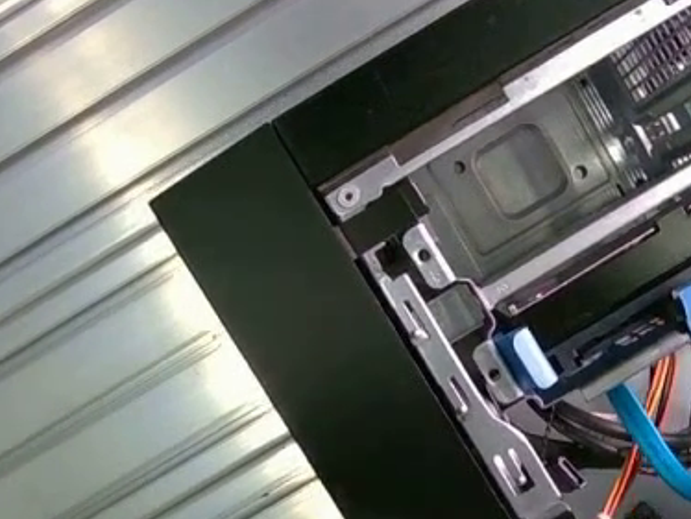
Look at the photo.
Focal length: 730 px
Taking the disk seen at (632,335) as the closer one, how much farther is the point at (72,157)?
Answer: About 17.5cm.
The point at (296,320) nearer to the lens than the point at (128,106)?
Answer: yes
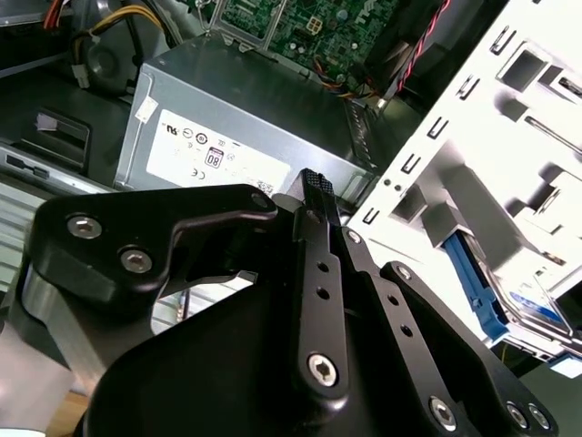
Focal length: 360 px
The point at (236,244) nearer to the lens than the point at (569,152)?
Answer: yes
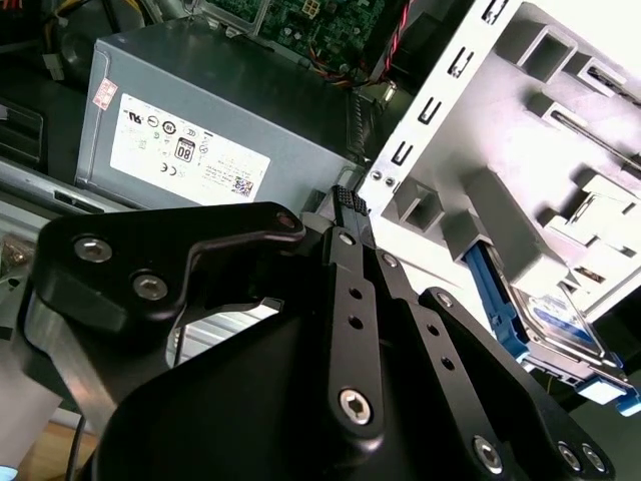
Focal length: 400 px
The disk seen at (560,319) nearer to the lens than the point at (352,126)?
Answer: no
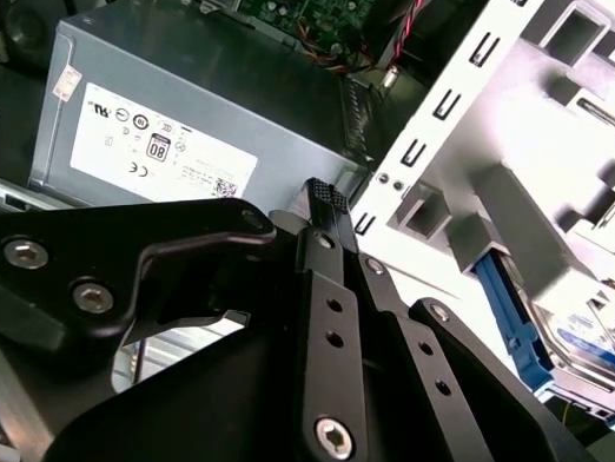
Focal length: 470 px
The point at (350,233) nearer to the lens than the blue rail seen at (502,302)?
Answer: yes
